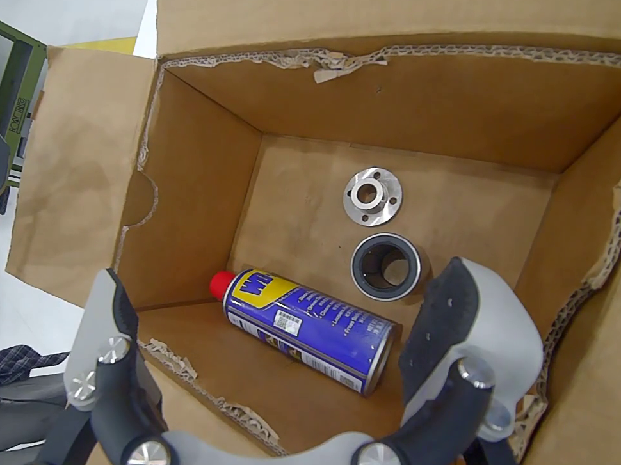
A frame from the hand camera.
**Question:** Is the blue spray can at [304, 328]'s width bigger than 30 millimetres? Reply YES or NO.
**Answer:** YES.

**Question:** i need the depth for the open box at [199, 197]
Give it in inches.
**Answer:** Maybe 12.5 inches.

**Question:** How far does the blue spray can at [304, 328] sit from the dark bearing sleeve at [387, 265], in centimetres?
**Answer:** Approximately 9.2 centimetres.

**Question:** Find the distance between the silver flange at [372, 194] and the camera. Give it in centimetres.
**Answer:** I'd say 29.7 centimetres.

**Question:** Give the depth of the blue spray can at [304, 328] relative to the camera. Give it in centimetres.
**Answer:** That's 26.2 centimetres.

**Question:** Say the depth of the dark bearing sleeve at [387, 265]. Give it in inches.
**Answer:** Close to 10.6 inches.

